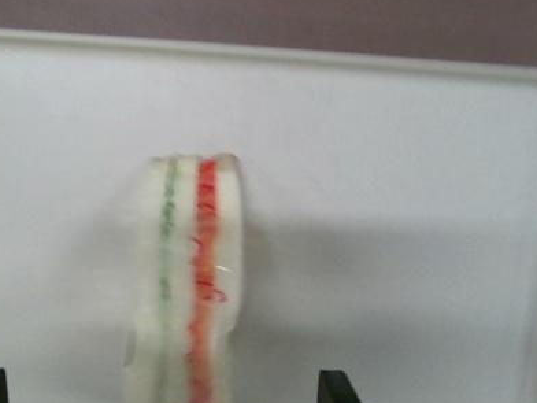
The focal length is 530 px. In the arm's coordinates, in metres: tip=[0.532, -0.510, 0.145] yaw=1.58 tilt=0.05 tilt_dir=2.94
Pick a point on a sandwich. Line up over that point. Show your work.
Sandwich: pixel (182, 310)
Where the gripper would land: (179, 283)
Error right in the picture ≈ 0.002 m
Error up in the picture ≈ -0.014 m
Picture right, in the arm's axes = (cos(yaw), sin(yaw)) = (cos(1.58), sin(1.58)) = (-0.009, 1.000)
Picture up, in the arm's axes = (-sin(yaw), cos(yaw)) = (-1.000, -0.009)
Move = error right × picture right + error up × picture up = 0.002 × (-0.009, 1.000) + (-0.014) × (-1.000, -0.009) = (0.014, 0.002) m
Target = tip + move = (0.532, -0.510) + (0.014, 0.002) = (0.546, -0.508) m
Distance to move = √(0.014² + 0.002²) = 0.014 m
Already lined up (within 0.02 m)? 0.014 < 0.02, so yes
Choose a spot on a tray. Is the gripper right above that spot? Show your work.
Tray: pixel (422, 145)
Where the gripper would land: (179, 283)
Error right in the picture ≈ 0.138 m
Error up in the picture ≈ 0.068 m
Picture right, in the arm's axes = (cos(yaw), sin(yaw)) = (cos(1.58), sin(1.58)) = (-0.009, 1.000)
Picture up, in the arm's axes = (-sin(yaw), cos(yaw)) = (-1.000, -0.009)
Move = error right × picture right + error up × picture up = 0.138 × (-0.009, 1.000) + 0.068 × (-1.000, -0.009) = (-0.069, 0.137) m
Target = tip + move = (0.532, -0.510) + (-0.069, 0.137) = (0.463, -0.373) m
Distance to move = √((-0.069)² + 0.137²) = 0.153 m
Lined up (within 0.02 m)? 0.153 ≥ 0.02, so no
